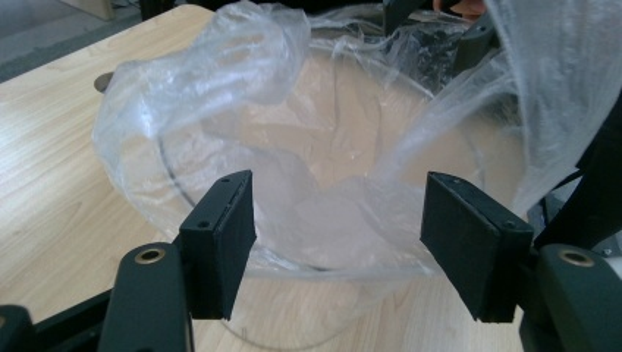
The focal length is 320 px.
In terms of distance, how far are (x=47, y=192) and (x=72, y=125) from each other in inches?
3.49

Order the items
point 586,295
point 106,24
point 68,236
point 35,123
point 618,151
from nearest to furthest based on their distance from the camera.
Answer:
point 586,295, point 68,236, point 35,123, point 618,151, point 106,24

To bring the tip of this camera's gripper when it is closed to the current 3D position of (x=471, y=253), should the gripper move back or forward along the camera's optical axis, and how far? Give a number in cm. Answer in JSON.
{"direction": "back", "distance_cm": 3.8}

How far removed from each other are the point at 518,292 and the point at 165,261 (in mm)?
75

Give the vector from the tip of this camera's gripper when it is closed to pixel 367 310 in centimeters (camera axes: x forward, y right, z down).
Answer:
(15.2, 3.8, 10.4)

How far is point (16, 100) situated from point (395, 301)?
1.423 feet

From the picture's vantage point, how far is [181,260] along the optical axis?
0.221 feet

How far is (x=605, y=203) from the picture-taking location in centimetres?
41.5

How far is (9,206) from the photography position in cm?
26.1

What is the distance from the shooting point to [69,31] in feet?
5.032

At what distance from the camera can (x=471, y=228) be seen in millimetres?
76

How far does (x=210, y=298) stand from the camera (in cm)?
7.1

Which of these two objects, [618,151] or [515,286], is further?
[618,151]

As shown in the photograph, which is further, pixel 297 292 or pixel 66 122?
pixel 66 122

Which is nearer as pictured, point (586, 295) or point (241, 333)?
point (586, 295)

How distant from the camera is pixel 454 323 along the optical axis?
27.3 cm

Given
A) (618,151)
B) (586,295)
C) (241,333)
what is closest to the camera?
(586,295)

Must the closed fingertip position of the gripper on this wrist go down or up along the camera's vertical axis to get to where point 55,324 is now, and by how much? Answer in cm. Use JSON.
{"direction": "down", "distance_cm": 1.9}

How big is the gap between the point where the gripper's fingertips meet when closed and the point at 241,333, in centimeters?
17.4

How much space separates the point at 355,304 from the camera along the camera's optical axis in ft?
0.874

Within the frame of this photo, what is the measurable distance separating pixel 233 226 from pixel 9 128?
0.368 meters

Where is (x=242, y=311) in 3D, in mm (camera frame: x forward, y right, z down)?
(244, -53, 104)

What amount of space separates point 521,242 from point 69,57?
1.670 ft

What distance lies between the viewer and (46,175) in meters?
0.286

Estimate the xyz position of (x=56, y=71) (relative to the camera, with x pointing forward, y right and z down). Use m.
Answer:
(0.378, -0.305, -0.126)

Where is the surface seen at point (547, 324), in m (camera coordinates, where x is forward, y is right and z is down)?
(0.059, 0.045, 0.028)
